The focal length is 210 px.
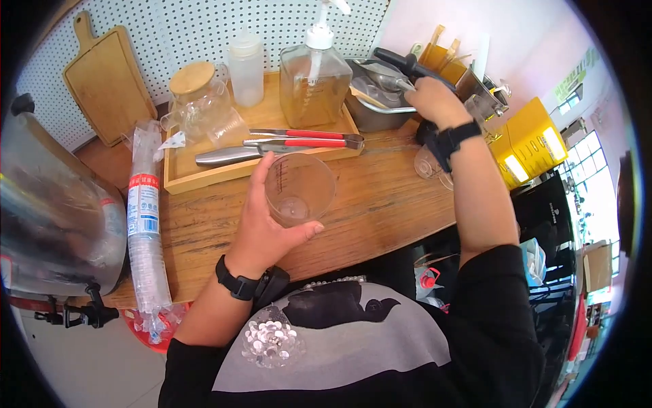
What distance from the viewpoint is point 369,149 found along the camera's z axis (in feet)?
1.43

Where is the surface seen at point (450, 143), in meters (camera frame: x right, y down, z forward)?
(0.187, -0.082, 0.233)

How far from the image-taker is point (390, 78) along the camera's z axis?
33.7cm

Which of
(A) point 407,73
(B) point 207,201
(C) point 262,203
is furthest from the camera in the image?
(A) point 407,73

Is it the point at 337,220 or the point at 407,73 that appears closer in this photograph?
the point at 337,220

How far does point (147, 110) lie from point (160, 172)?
159 mm

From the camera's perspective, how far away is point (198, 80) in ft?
0.88

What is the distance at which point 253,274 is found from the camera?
246 millimetres

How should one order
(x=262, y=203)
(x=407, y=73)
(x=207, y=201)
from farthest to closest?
(x=407, y=73)
(x=207, y=201)
(x=262, y=203)

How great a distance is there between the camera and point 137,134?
30.5 centimetres

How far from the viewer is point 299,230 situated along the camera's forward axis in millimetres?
242

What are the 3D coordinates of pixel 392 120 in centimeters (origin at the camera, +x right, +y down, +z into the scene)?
(18.2, -19.4, 43.5)

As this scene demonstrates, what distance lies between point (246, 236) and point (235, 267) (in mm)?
46

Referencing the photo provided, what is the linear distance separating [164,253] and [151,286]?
0.07 m

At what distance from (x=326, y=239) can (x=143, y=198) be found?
1.066ft

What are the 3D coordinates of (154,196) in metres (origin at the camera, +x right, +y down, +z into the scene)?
(-0.275, -0.012, 0.284)

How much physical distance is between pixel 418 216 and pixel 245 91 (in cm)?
45.9

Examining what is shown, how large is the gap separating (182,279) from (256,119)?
1.122ft

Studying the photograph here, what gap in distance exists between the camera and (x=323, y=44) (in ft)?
0.80

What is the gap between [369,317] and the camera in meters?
0.20

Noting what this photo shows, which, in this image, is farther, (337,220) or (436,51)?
(436,51)

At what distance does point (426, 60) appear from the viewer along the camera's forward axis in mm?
447

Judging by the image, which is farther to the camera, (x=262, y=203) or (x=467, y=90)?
(x=467, y=90)
